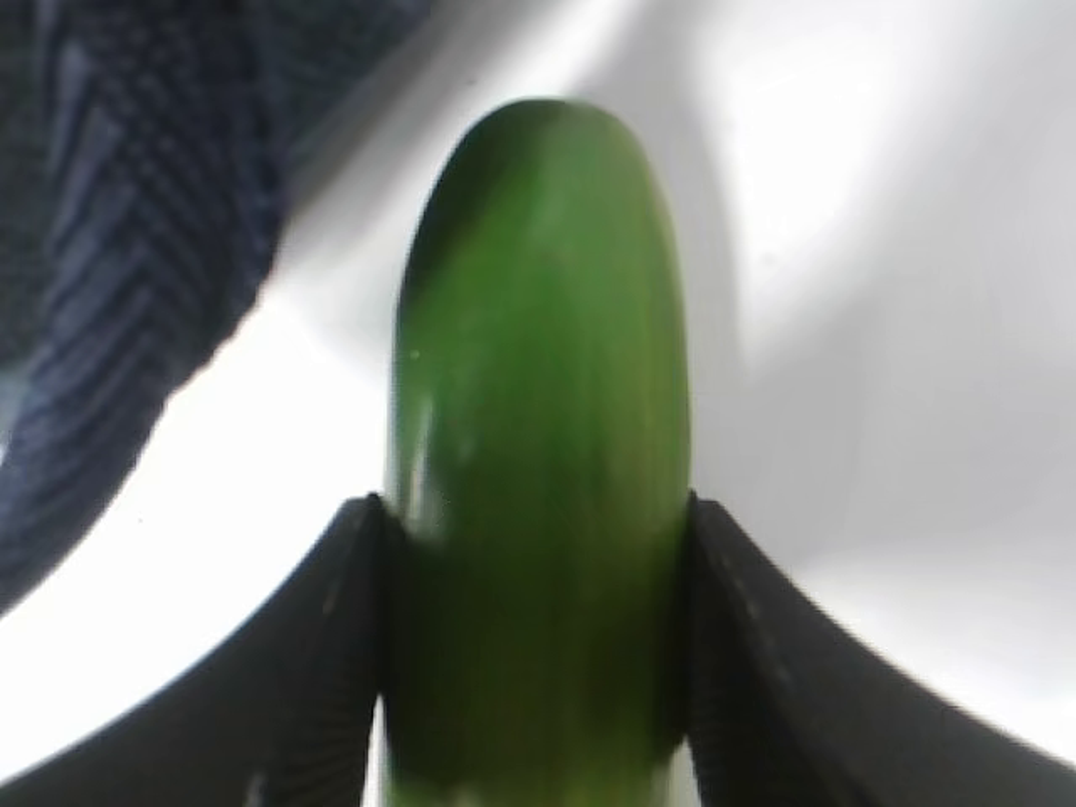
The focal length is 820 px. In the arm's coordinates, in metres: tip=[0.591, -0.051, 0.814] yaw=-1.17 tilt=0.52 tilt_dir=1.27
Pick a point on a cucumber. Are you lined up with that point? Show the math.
Cucumber: at (535, 491)
Going straight down, the gripper lands at: (533, 545)
Error right in the image ≈ 0.011 m
Error up in the image ≈ 0.015 m
Image right, in the arm's axes = (cos(yaw), sin(yaw)) = (cos(-1.17), sin(-1.17)) = (0.390, -0.921)
Image up, in the arm's axes = (-sin(yaw), cos(yaw)) = (0.921, 0.390)
Move = error right · image right + error up · image up = 0.011 · (0.390, -0.921) + 0.015 · (0.921, 0.390) = (0.018, -0.004) m
Target = tip + move = (0.591, -0.051) + (0.018, -0.004) = (0.609, -0.055) m
Length of the move = √(0.018² + (-0.004)²) = 0.018 m
Lined up (within 0.02 m)? 0.018 < 0.02, so yes
